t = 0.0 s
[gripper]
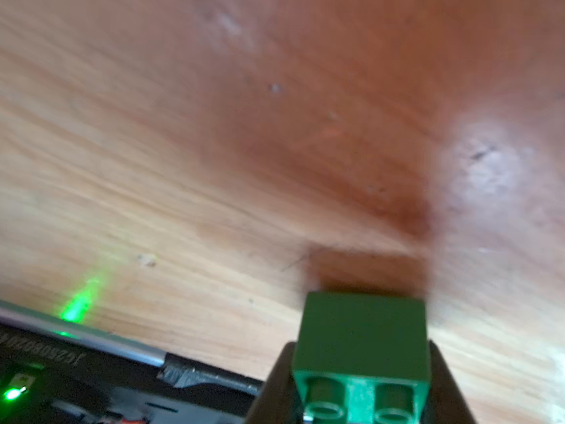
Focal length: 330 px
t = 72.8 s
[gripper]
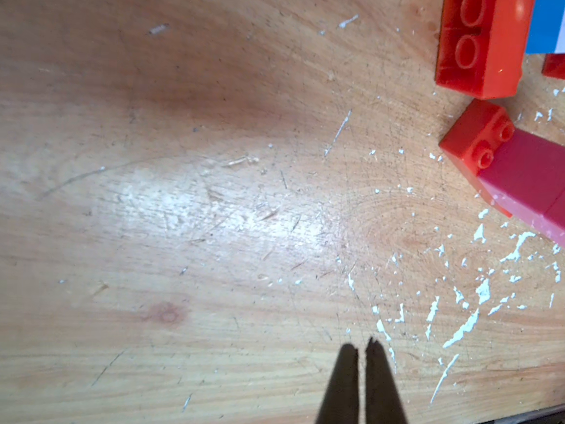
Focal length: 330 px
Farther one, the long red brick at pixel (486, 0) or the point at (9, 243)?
the point at (9, 243)
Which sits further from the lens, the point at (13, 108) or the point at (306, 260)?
the point at (306, 260)
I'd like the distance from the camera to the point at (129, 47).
approximately 110 mm
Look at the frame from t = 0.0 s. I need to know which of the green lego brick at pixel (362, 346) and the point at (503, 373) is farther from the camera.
the point at (503, 373)
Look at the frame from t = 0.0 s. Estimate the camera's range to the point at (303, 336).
approximately 88 mm
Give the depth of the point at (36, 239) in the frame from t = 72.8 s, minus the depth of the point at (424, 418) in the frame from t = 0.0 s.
53 mm
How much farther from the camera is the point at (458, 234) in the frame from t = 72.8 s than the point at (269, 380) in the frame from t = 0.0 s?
106 mm
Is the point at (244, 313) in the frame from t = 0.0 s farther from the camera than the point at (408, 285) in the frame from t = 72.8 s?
no
